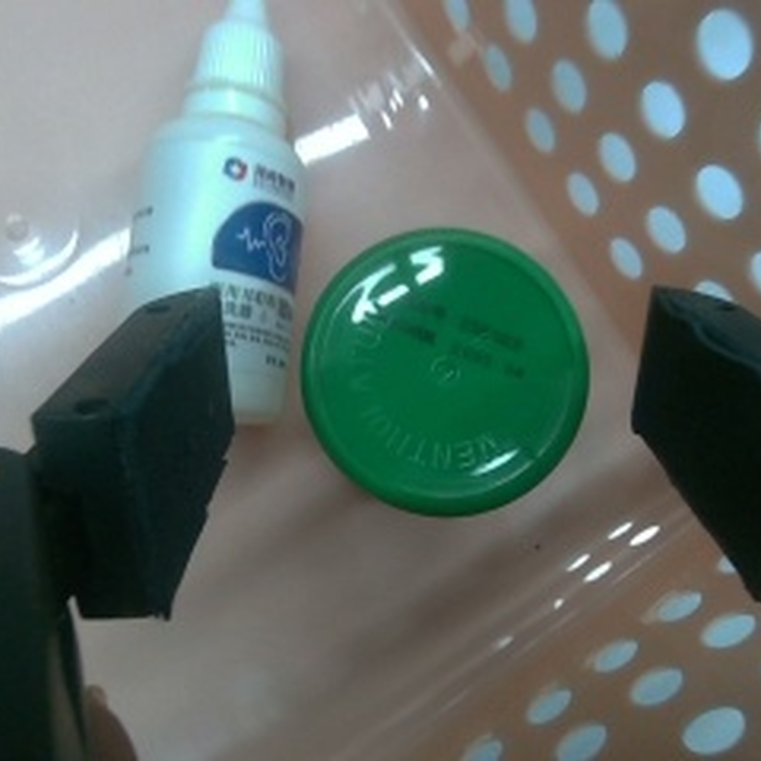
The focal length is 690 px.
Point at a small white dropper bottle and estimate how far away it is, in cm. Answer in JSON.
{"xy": [229, 198], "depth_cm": 11.8}
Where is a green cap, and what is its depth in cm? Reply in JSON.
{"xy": [445, 372], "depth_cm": 9.5}
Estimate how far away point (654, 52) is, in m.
0.10
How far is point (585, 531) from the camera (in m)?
0.15
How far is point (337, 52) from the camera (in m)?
0.15
